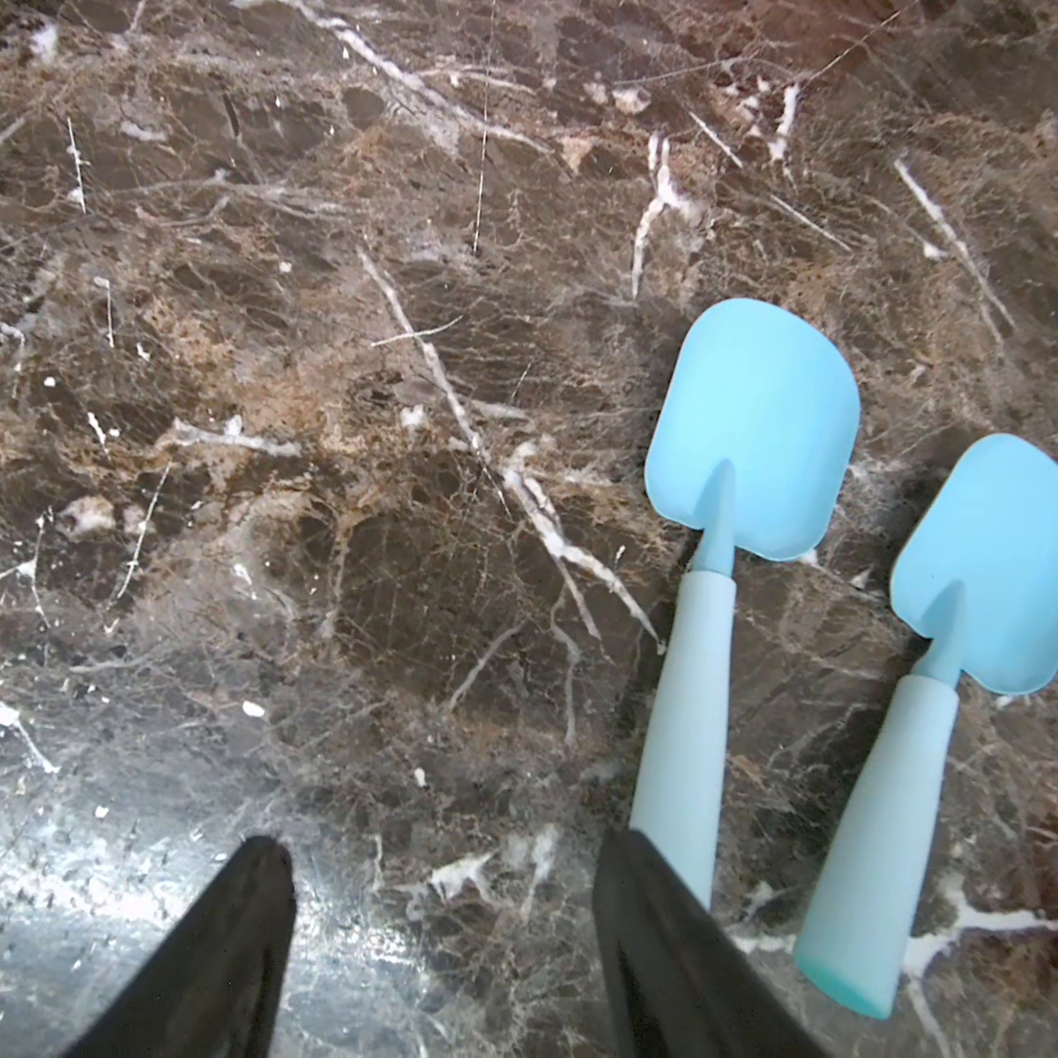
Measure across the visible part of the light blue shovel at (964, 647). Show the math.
True size ≈ 19.7 cm
Edge pixels: (800, 968), (1057, 466)
Apparent size = √((1057 − 800)² + (968 − 466)²) = 564 px
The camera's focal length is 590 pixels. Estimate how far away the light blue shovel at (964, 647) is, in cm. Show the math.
Distance from the camera = focal length × true size / apparent size = 590 × 19.7 / 564 = 20.6 cm
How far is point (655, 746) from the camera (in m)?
0.185
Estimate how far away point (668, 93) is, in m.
0.250
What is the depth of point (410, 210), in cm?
22.3
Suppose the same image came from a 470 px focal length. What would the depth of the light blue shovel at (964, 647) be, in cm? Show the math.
Distance from the camera = focal length × true size / apparent size = 470 × 19.7 / 564 = 16.4 cm
